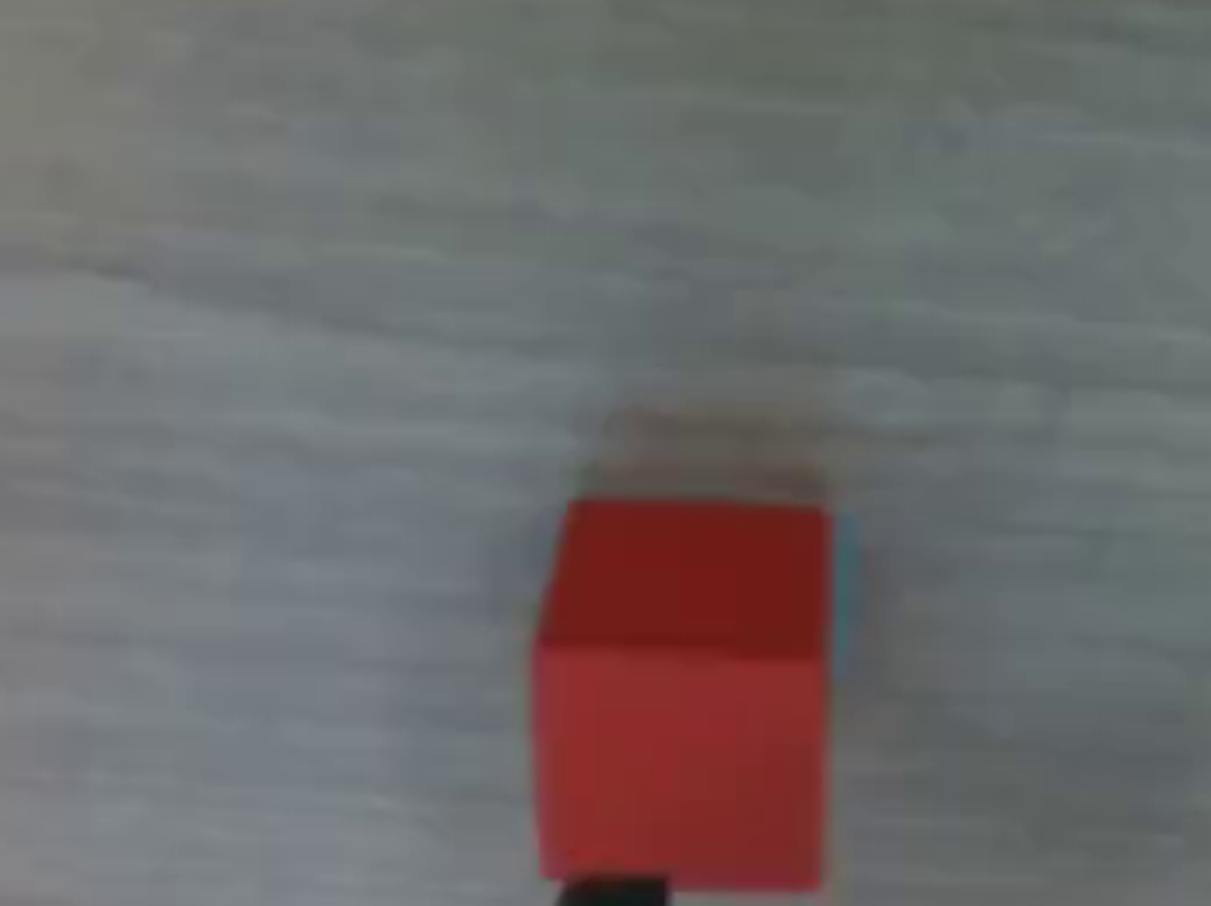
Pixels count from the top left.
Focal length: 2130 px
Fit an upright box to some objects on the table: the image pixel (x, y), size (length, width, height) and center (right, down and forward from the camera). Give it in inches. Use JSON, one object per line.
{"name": "red cube", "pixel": [684, 645], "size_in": [1.0, 0.9, 1.1], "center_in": [0.3, 0.8, 7.9]}

